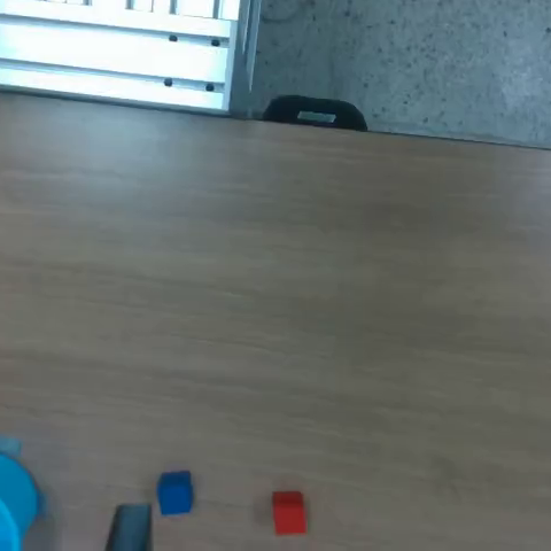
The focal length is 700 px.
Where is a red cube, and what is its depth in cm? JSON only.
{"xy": [289, 513], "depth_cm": 58.2}
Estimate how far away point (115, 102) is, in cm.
53.7
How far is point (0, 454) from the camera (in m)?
0.618
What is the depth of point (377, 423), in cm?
58.8
